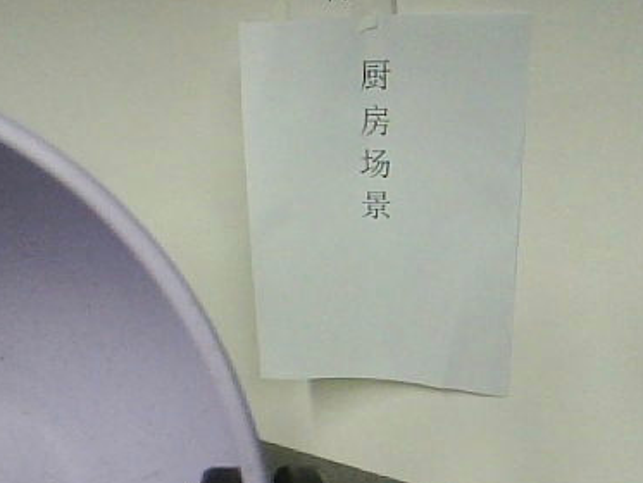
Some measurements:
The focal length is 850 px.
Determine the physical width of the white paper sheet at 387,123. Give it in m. 0.206 m
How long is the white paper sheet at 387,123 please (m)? 0.291 m
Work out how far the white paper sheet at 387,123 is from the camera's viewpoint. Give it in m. 0.626 m
